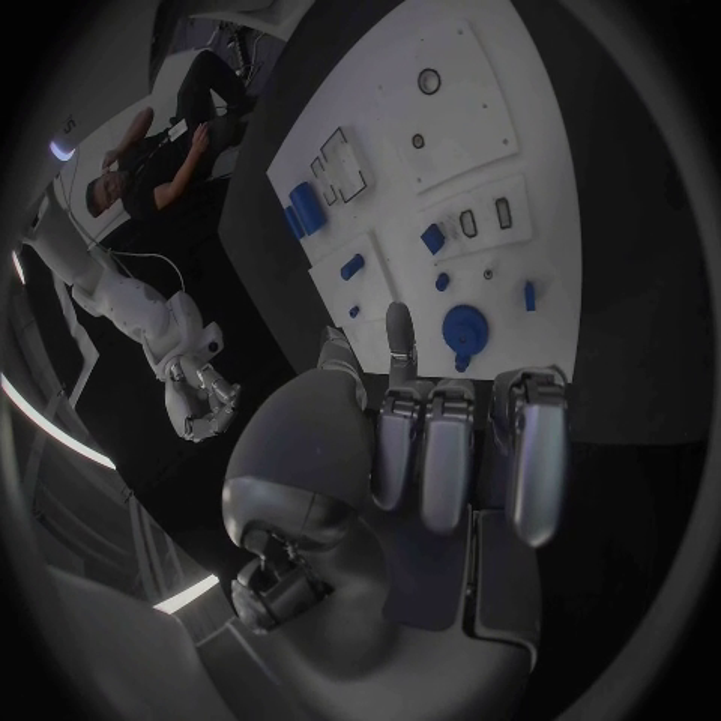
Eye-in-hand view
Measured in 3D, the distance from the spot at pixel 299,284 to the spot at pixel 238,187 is 24.5 centimeters.
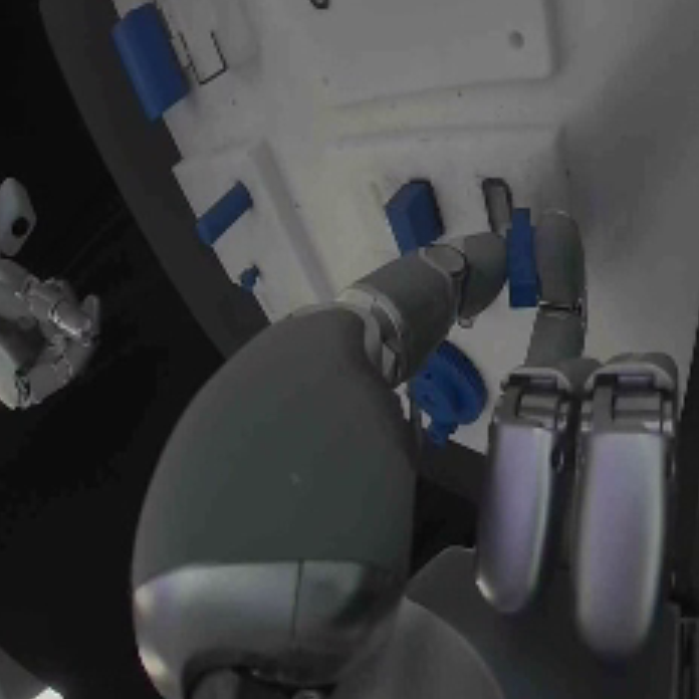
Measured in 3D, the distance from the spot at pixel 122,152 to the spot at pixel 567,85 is 59.0 centimeters.
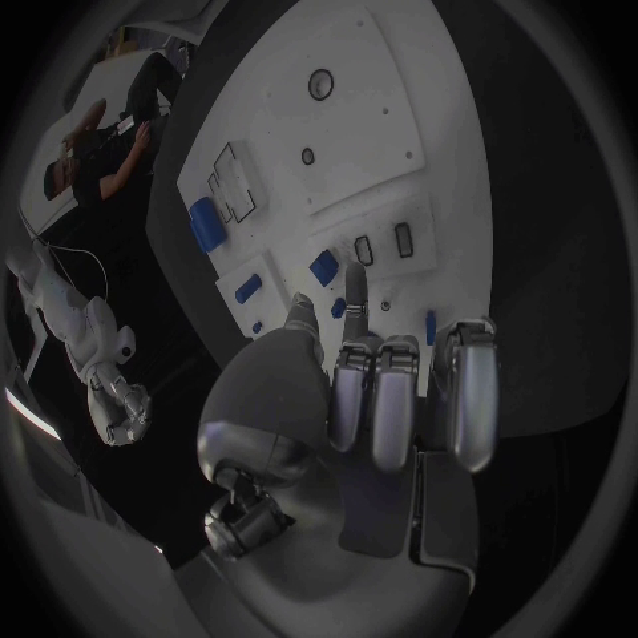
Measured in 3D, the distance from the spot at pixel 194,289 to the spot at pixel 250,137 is 37.9 centimeters.
